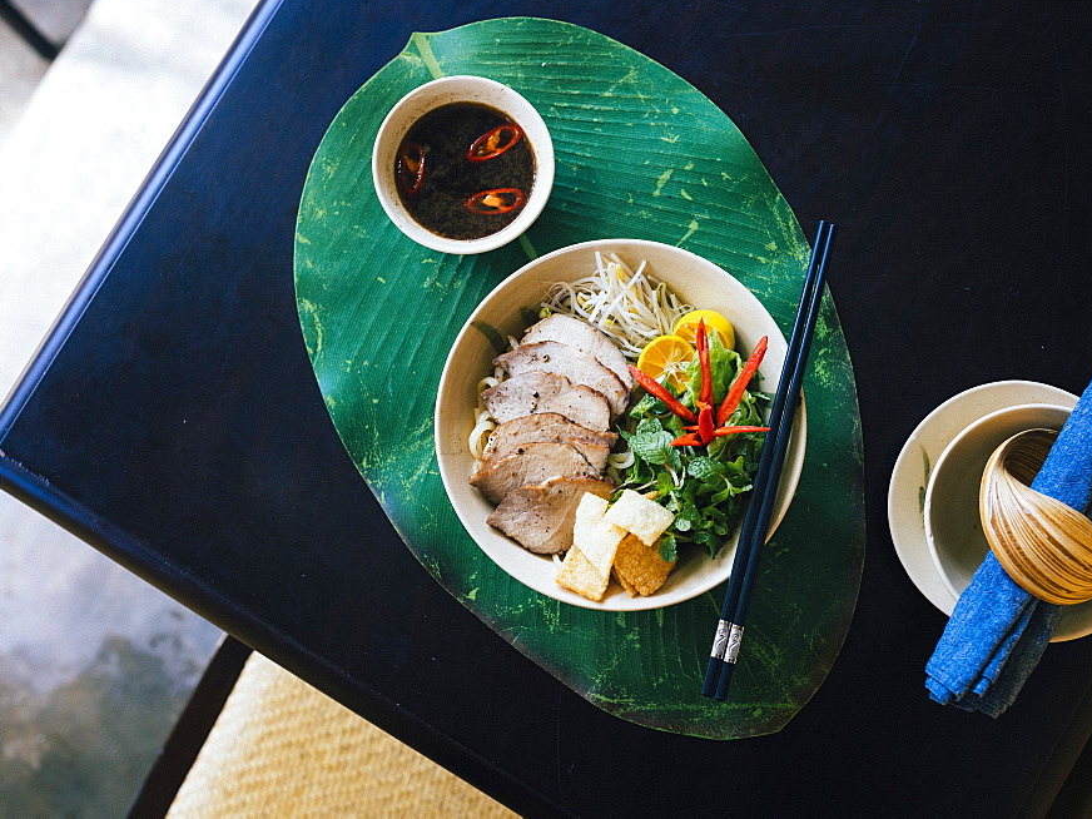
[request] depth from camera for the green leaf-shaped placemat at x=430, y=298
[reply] 564 millimetres
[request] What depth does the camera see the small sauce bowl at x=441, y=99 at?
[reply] 541 millimetres
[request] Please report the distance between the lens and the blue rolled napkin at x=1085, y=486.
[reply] 466 millimetres
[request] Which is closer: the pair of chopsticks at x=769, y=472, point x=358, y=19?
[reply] the pair of chopsticks at x=769, y=472
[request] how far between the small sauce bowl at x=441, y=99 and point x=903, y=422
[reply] 289 millimetres
